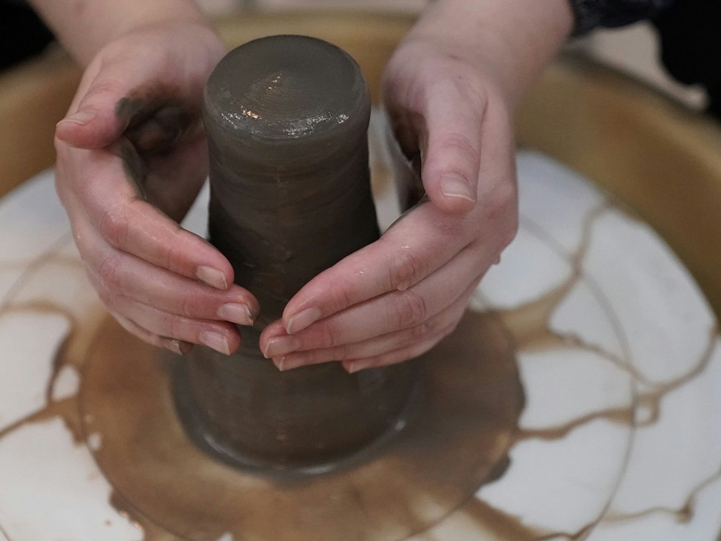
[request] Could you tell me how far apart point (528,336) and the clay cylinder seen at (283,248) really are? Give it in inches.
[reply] 5.8 inches
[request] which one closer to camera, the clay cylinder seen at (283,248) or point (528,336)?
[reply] The clay cylinder seen at (283,248)
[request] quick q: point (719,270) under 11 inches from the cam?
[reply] No
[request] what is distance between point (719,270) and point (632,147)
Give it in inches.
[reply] 2.9 inches
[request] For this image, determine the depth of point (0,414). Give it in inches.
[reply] 23.0 inches
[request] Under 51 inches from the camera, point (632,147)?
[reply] Yes
